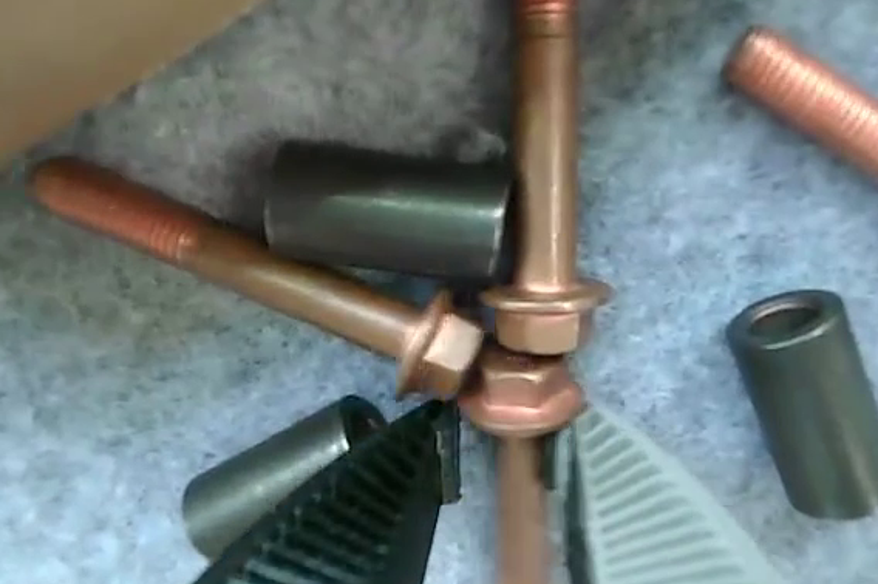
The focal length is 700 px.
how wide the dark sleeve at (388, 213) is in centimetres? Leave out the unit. 1.6
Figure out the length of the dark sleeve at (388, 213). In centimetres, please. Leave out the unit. 3.2
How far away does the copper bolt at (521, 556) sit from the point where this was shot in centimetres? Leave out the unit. 11.6
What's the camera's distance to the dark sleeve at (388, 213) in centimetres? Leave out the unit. 9.0
